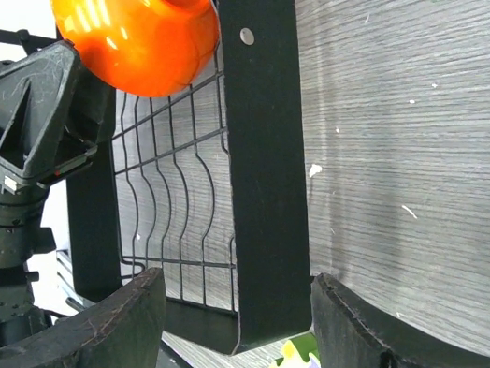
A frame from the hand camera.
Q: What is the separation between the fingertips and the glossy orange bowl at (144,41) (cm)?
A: 15.7 centimetres
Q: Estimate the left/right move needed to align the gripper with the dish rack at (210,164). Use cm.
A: left by 2.4 centimetres
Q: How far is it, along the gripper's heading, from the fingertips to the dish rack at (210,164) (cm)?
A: 16.7 centimetres
